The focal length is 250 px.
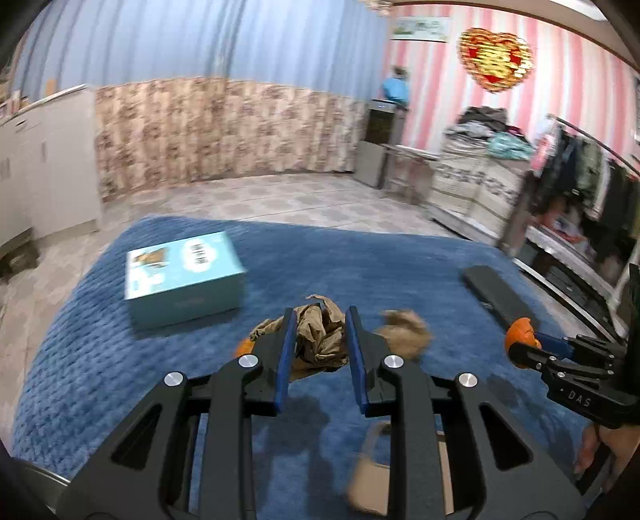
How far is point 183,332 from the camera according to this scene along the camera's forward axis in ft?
0.617

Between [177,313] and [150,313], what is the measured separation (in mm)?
25

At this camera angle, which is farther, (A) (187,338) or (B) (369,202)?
(B) (369,202)

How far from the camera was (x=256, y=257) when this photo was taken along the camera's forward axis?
293mm

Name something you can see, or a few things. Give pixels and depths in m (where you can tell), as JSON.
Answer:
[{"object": "teal cardboard box", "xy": [184, 276], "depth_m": 0.187}, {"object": "blue quilted blanket", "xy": [100, 360]}, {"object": "clothes rack", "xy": [592, 176]}]

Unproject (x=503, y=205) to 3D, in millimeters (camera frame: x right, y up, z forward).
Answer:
(1447, 390, 1534)

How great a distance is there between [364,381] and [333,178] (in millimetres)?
2777

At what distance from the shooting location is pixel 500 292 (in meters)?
0.296

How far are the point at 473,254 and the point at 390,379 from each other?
418mm

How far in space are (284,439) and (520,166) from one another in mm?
2112

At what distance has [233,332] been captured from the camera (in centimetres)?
20.4

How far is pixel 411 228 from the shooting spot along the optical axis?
1.852 meters

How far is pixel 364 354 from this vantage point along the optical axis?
0.077 meters

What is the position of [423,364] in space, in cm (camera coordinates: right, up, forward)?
(9.8, -10.4, 20.4)

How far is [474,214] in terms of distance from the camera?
5.717 ft

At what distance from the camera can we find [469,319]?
26.3 cm

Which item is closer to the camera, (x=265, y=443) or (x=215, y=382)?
(x=215, y=382)

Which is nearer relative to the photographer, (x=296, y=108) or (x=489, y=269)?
(x=489, y=269)
